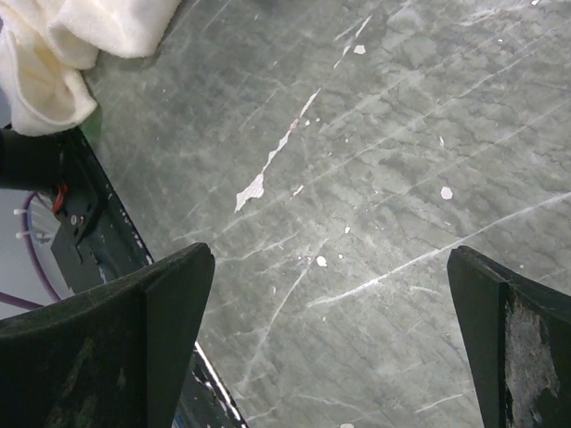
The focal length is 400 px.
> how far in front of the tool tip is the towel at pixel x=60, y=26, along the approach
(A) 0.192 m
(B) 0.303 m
(B) 0.303 m
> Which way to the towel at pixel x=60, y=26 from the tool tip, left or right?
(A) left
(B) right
(A) left
